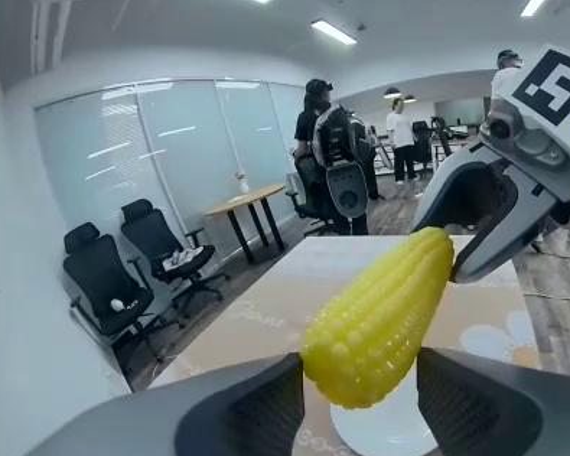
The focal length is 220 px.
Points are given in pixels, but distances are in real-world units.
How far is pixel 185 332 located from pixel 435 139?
4733mm

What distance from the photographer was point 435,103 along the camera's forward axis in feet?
12.88

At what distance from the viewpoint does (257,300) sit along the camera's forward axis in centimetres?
50.6

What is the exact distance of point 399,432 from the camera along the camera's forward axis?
154 mm

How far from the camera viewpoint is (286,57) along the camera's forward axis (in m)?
3.47

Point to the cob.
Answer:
(374,316)

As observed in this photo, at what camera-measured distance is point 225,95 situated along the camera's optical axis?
2.73m

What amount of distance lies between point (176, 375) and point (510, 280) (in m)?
0.65

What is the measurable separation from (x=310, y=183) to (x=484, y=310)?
1902mm

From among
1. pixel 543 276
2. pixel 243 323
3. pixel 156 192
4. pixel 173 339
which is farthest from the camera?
pixel 156 192

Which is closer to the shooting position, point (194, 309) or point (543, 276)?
point (543, 276)

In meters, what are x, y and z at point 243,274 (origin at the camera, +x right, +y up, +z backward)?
(-0.439, -0.473, -2.289)

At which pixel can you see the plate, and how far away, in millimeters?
(388, 435), 156 millimeters

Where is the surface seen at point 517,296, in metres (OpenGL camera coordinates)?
(0.374, -0.110, -0.216)

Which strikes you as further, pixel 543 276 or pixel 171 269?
pixel 171 269

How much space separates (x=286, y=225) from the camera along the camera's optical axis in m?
3.28

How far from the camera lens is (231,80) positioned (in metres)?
2.77

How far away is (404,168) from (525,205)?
4430 mm

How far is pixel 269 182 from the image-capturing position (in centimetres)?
330.0
